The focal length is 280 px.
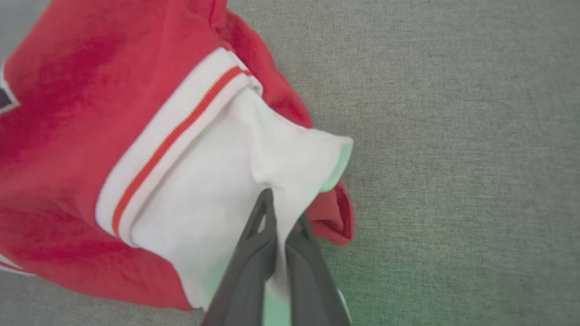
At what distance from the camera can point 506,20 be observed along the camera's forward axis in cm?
16.9

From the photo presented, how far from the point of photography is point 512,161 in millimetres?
136

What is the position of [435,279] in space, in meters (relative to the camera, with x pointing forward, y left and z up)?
(0.124, -0.062, -0.050)

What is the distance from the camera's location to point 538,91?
0.148 metres

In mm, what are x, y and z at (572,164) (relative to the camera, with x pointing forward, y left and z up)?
(132, -132, -1)

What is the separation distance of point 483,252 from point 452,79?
0.297 feet

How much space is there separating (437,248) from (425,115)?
6.7 cm

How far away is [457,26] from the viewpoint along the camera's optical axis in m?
0.171

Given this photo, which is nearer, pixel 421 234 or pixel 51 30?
pixel 51 30

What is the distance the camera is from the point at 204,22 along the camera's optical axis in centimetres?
9.8

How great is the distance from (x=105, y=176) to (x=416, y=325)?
0.135 m

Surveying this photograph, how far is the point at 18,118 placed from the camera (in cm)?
10.0

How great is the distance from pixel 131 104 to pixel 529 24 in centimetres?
22.2

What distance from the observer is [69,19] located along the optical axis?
0.093m

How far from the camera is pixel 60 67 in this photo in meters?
0.096

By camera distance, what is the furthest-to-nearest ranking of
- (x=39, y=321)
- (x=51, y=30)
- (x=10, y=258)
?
(x=39, y=321), (x=10, y=258), (x=51, y=30)

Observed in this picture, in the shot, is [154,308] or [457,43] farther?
[457,43]

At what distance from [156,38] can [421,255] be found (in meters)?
0.140

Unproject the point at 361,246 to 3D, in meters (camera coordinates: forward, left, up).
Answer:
(0.131, -0.032, -0.038)

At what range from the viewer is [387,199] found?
0.137 meters

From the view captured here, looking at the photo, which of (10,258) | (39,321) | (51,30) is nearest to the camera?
(51,30)

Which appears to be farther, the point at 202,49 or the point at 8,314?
the point at 8,314

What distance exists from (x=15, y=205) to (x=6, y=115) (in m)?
0.037
